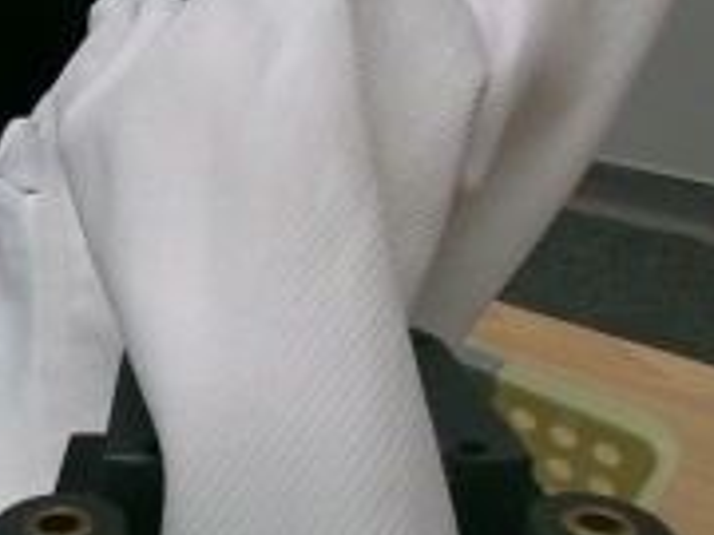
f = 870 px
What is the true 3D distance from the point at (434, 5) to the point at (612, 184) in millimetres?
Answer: ~1616 mm
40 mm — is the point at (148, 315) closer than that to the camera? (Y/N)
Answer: N
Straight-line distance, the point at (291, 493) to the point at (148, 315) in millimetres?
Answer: ~23 mm
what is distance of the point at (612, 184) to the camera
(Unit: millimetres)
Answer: ~1651 mm
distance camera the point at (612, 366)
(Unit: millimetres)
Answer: ~436 mm
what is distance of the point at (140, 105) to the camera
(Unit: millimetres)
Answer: ~92 mm
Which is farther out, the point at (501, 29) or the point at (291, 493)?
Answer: The point at (501, 29)
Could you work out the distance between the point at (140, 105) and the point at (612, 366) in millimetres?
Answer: ~378 mm
